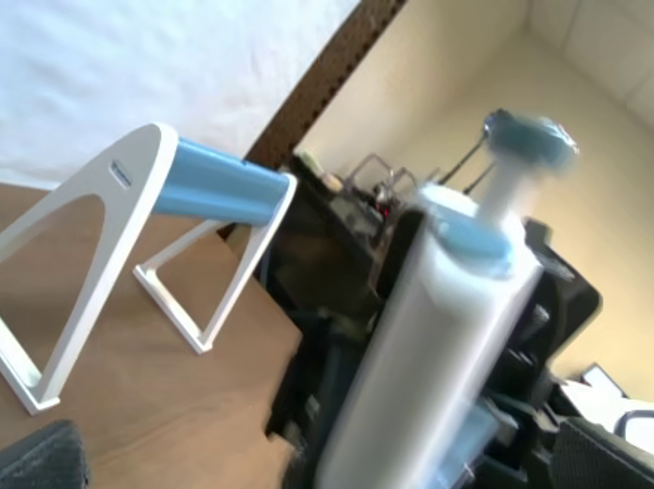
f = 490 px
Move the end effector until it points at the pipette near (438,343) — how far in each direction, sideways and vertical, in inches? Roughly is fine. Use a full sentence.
Aiming the tool tip at the pipette near (438,343) without moving forward requires 1 in to the right and 0 in up.
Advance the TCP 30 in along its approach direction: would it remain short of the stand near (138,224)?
No.
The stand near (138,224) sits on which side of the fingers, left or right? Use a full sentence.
To reach the stand near (138,224), the hand has to go left.
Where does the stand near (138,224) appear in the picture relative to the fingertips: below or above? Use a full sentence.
The stand near (138,224) appears above the fingertips in the picture.
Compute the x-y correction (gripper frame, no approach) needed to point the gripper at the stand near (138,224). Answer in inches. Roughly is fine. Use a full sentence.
The gripper should go 6 in to the left and 3 in down.
